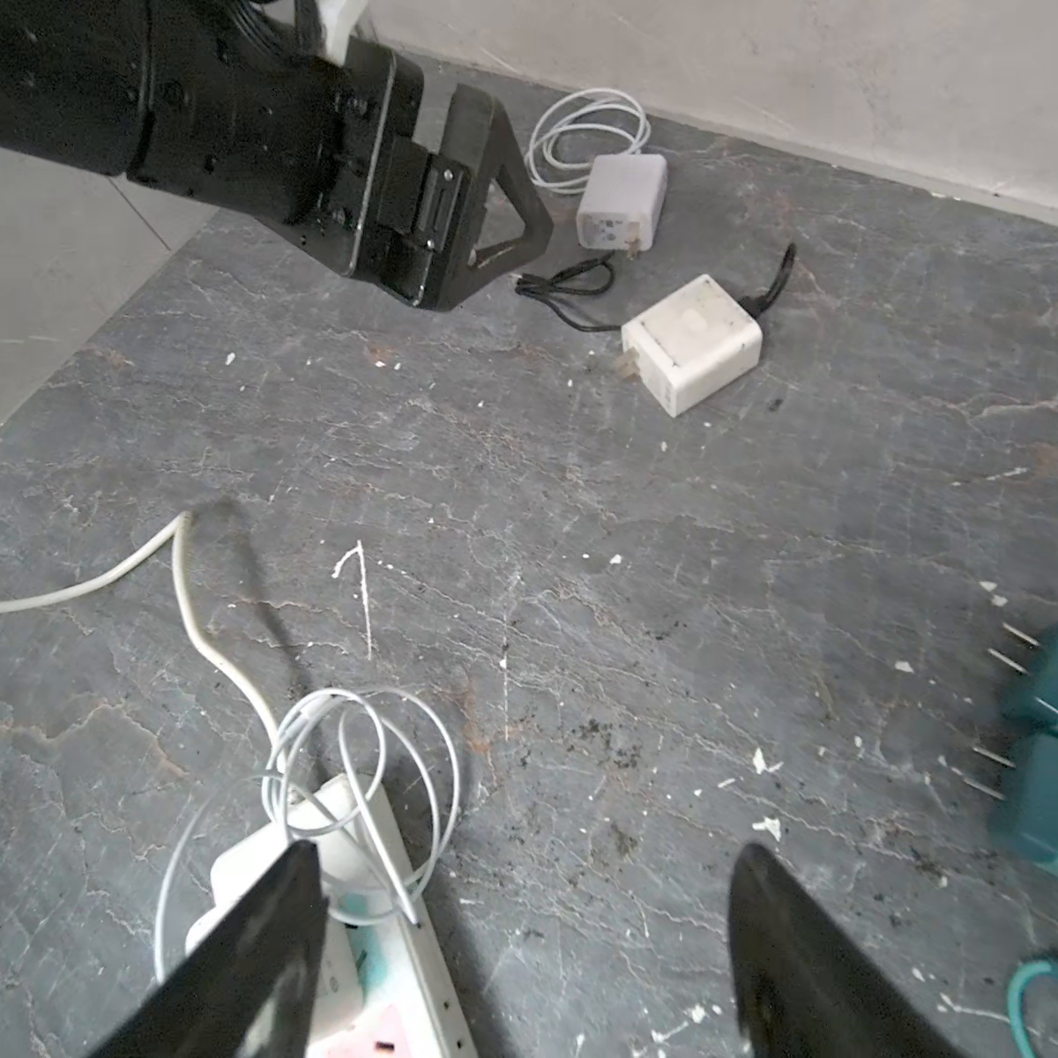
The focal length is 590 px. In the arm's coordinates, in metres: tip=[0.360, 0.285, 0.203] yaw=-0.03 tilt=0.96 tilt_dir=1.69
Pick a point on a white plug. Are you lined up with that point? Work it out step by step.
White plug: at (620, 207)
Going straight down, the gripper lands at: (614, 857)
Gap right in the picture ≈ 0.033 m
Gap up in the picture ≈ 0.348 m
Picture right, in the arm's axes = (cos(yaw), sin(yaw)) = (cos(-0.03), sin(-0.03)) = (1.000, -0.030)
Picture up, in the arm's axes = (-sin(yaw), cos(yaw)) = (0.030, 1.000)
Move = gap right × picture right + gap up × picture up = 0.033 × (1.000, -0.030) + 0.348 × (0.030, 1.000) = (0.043, 0.347) m
Goal = tip + move = (0.360, 0.285) + (0.043, 0.347) = (0.403, 0.632) m
Distance to move = √(0.043² + 0.347²) = 0.350 m
Lined up (within 0.02 m)? 0.350 ≥ 0.02, so no
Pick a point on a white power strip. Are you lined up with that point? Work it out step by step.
White power strip: at (408, 1023)
Going straight down, the gripper lands at: (614, 857)
Gap right in the picture ≈ -0.080 m
Gap up in the picture ≈ -0.051 m
Picture right, in the arm's axes = (cos(yaw), sin(yaw)) = (cos(-0.03), sin(-0.03)) = (1.000, -0.030)
Picture up, in the arm's axes = (-sin(yaw), cos(yaw)) = (0.030, 1.000)
Move = gap right × picture right + gap up × picture up = -0.080 × (1.000, -0.030) + (-0.051) × (0.030, 1.000) = (-0.082, -0.049) m
Goal = tip + move = (0.360, 0.285) + (-0.082, -0.049) = (0.278, 0.236) m
Distance to move = √((-0.082)² + (-0.049)²) = 0.096 m
Lined up (within 0.02 m)? 0.096 ≥ 0.02, so no
